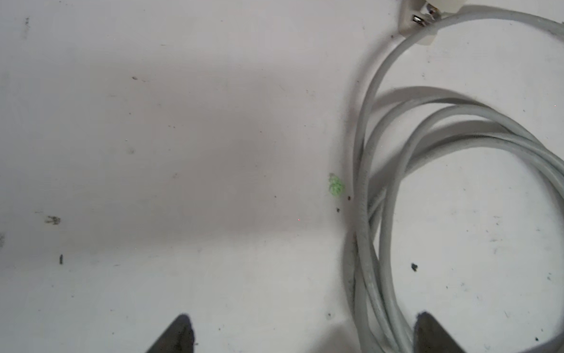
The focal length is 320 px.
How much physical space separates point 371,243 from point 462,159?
9.9 cm

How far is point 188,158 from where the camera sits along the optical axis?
0.197 m

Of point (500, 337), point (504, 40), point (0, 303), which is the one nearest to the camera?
point (0, 303)

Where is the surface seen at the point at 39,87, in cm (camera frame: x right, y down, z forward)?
(-14.0, -4.9, 19.2)

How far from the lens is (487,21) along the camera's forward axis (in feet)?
0.832

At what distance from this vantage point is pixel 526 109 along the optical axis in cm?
24.2

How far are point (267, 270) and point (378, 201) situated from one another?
0.254 feet

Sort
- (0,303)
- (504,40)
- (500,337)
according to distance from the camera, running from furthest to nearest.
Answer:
(504,40) → (500,337) → (0,303)

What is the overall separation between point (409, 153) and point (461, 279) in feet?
0.279

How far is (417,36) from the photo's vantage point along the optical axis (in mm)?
217

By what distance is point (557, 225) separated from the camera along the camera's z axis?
8.89 inches

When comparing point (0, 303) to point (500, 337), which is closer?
point (0, 303)

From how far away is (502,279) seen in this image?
21.2cm

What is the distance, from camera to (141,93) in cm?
20.0

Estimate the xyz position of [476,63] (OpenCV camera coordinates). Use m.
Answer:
(0.157, -0.086, 0.243)

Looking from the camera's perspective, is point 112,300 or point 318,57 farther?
point 318,57

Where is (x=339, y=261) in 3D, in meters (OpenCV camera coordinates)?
(0.035, 0.047, 0.199)

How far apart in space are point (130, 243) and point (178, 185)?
0.122ft

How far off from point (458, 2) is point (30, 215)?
281mm

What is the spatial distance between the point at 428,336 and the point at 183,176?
15.0cm

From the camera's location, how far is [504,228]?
0.718 feet

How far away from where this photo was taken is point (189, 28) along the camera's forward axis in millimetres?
213
